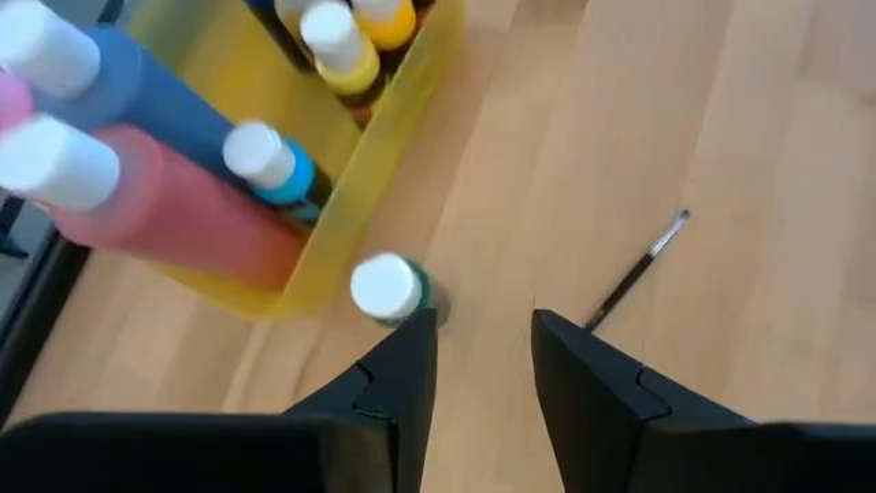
- Can you tell me whether the yellow tray at pixel (208, 40) or the tall pink squeeze bottle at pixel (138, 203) is closer to the gripper's fingertips?
- the tall pink squeeze bottle
- Is the white cap at pixel (59, 165) closer to the camera or farther from it than the yellow tray at pixel (208, 40)?
- closer
- Is the yellow tray at pixel (208, 40) down or up from the white cap at pixel (59, 165) as it appears in the image?
- up
- Is moving the gripper left a move away from the white cap at pixel (59, 165)?
- no
